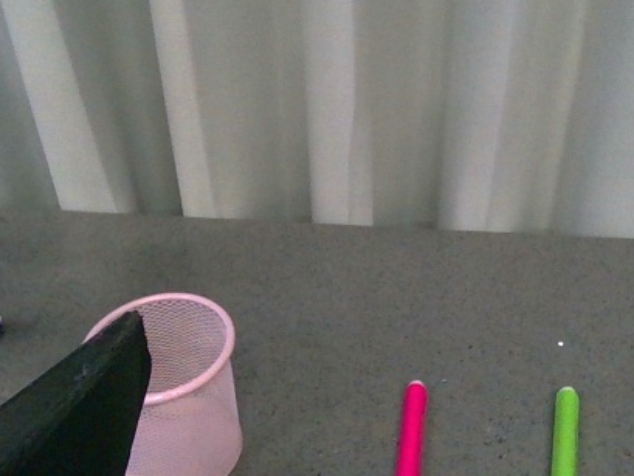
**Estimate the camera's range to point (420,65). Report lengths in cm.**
Approximately 59.5 cm.

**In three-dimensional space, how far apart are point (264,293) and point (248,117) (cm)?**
Approximately 19.1 cm.

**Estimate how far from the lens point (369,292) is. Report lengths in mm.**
Approximately 560 mm.

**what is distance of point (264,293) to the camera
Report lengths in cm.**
Approximately 56.4 cm.

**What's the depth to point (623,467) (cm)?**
Approximately 40.0 cm.

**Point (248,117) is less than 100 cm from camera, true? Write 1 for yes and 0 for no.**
1

